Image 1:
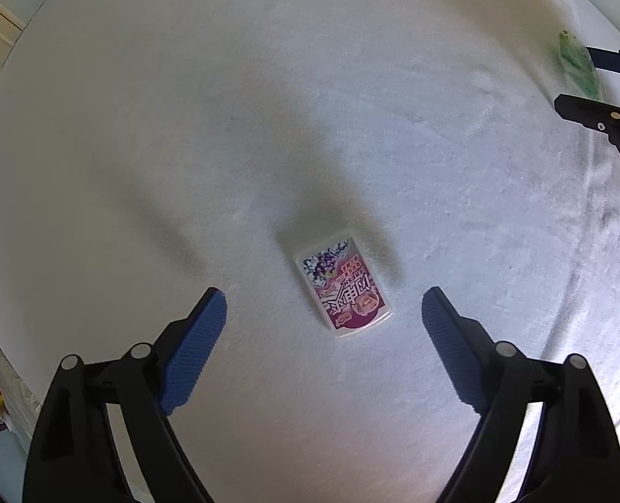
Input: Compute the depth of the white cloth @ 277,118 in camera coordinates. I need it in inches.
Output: The depth is 4.9 inches.
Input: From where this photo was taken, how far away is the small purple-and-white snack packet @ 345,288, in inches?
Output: About 4.7 inches from the camera.
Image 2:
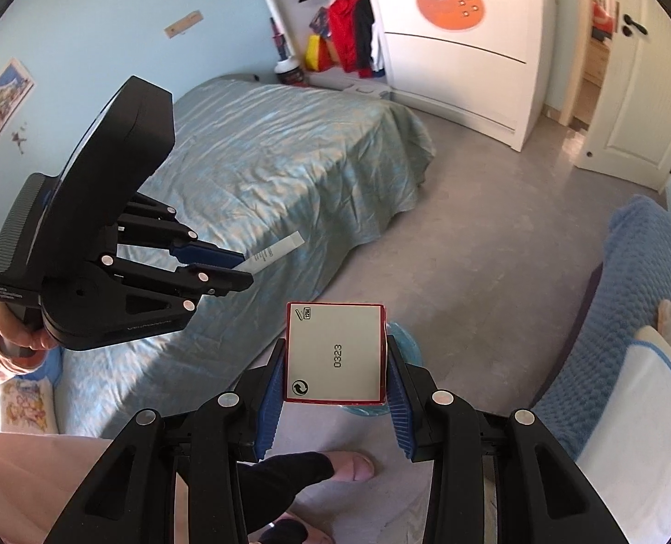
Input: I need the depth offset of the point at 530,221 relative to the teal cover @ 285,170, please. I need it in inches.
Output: My estimate is 9.5 inches.
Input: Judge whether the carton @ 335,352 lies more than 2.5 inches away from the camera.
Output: Yes
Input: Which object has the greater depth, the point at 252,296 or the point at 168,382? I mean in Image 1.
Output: I'd go with the point at 252,296.
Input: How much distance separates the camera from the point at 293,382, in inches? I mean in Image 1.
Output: Around 5.1 inches.
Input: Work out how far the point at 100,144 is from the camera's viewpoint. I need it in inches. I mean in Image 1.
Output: About 5.1 inches.
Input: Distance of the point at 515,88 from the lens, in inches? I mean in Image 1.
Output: Depth: 4.6 inches.
